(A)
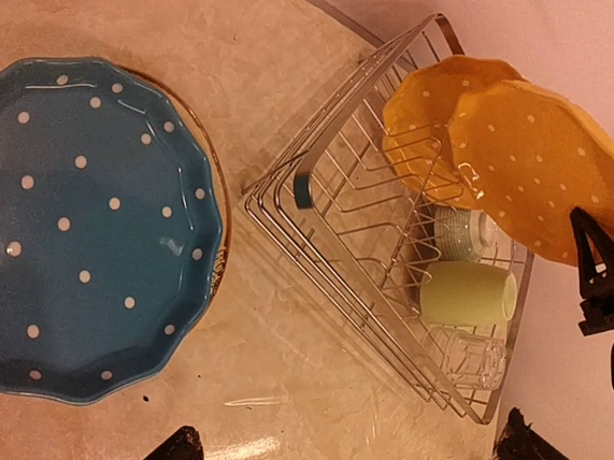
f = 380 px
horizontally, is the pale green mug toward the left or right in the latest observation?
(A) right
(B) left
(A)

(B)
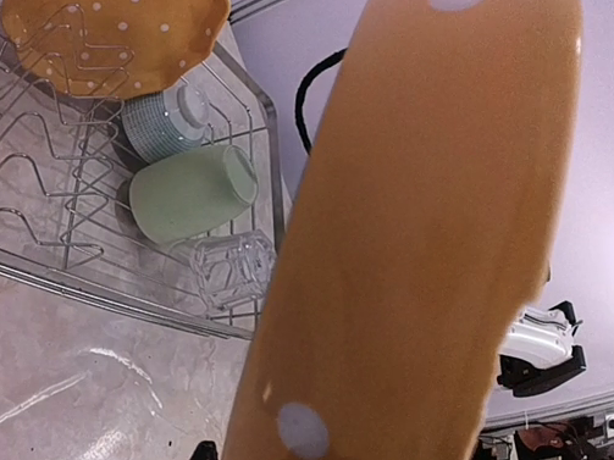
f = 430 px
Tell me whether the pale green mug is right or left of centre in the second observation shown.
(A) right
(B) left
(B)

